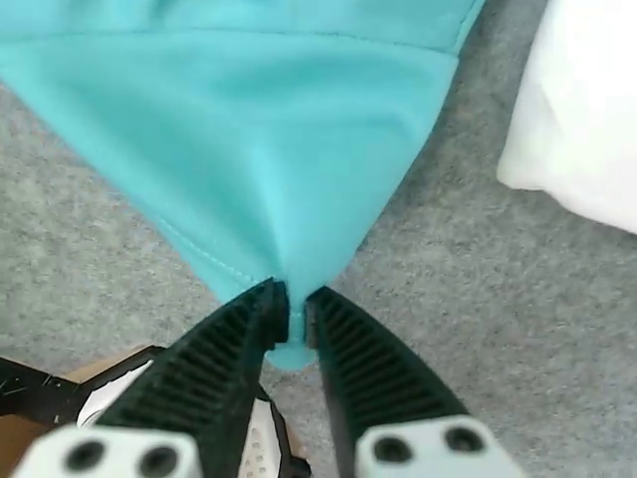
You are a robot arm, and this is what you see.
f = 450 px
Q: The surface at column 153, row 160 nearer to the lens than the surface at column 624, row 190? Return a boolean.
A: False
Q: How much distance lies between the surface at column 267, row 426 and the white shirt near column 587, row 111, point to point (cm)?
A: 19.6
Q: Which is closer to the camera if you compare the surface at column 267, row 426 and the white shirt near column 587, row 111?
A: white shirt near column 587, row 111
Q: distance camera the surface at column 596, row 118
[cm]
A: 13.0
